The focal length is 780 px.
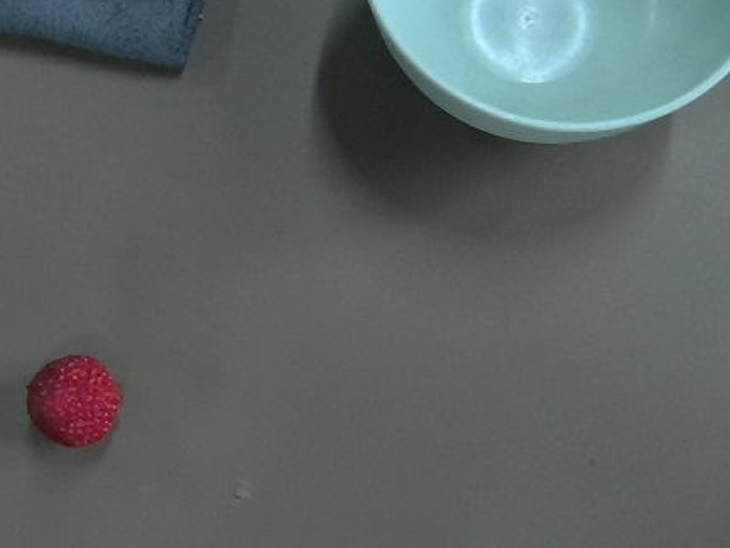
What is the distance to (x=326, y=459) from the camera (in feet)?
0.919

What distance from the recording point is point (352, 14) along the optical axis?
31.3cm

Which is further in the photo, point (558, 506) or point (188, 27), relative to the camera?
point (188, 27)

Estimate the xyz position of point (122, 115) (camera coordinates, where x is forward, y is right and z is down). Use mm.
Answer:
(303, -95, -62)

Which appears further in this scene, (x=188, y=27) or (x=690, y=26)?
(x=188, y=27)

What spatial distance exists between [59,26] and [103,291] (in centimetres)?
10.4

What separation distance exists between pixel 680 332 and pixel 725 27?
0.344ft

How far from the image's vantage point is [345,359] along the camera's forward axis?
287 mm

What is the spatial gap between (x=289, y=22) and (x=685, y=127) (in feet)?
0.517

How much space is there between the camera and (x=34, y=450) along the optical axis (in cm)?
27.8

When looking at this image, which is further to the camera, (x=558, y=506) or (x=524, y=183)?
(x=524, y=183)

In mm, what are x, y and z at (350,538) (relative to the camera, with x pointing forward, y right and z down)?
(275, -5, 94)

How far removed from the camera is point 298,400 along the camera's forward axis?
284mm

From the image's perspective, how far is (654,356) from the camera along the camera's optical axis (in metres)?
0.289

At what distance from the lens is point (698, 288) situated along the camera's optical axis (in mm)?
294

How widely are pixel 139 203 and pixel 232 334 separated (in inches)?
2.47

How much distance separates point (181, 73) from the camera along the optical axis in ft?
1.007

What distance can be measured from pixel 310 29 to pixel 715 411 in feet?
0.684

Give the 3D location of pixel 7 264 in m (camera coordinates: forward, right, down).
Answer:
(0.292, -0.137, -0.004)

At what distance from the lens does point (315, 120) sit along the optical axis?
30.4cm

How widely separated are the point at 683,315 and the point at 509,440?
0.078 metres
